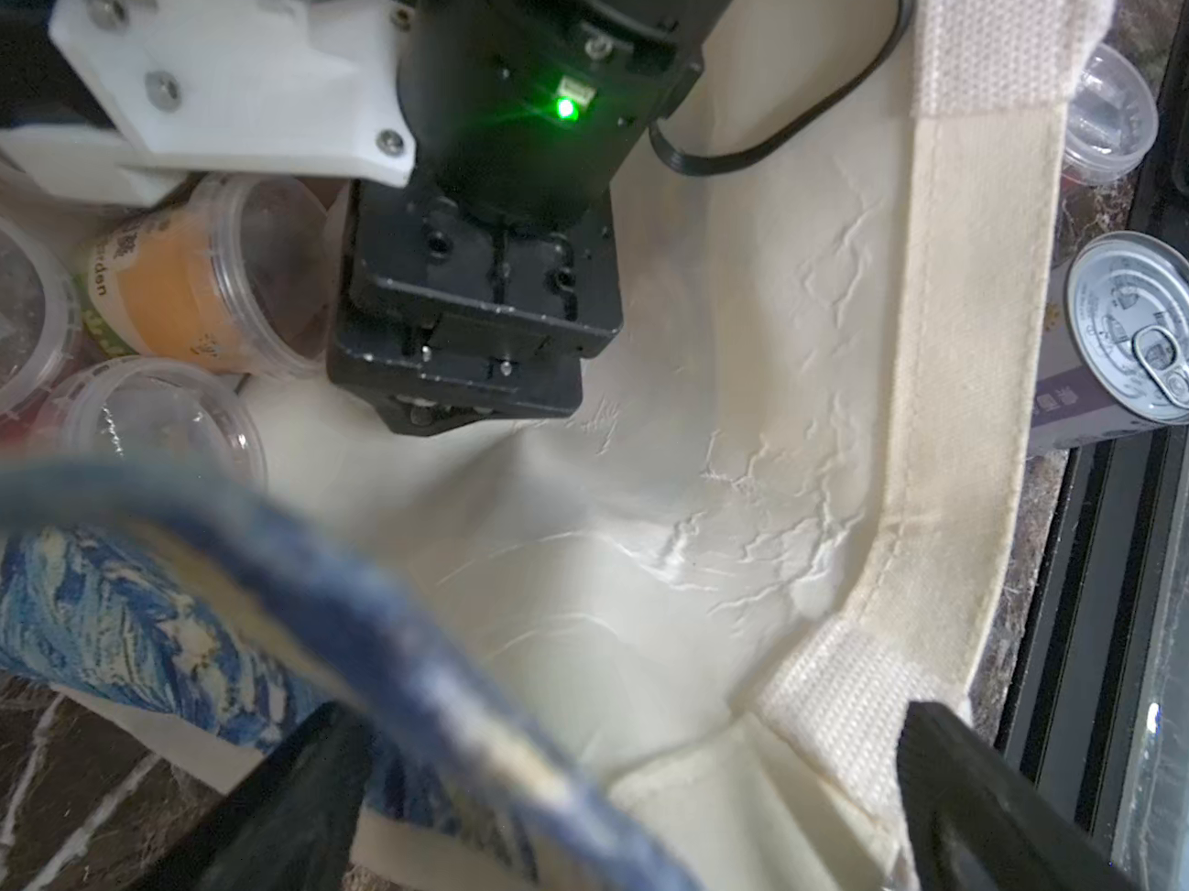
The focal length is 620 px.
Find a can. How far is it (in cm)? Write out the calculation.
Pixel: (1132, 354)
Endpoints: (1097, 239), (1136, 432)
Size in pixels = √((1136 - 1097)² + (432 - 239)²) = 197 px
True size ≈ 7.3 cm
Distance from the camera = focal length × true size / size in pixels = 620 × 7.3 / 197 = 23.0 cm
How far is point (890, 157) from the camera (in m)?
0.150
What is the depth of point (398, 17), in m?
0.135
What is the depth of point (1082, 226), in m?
0.356
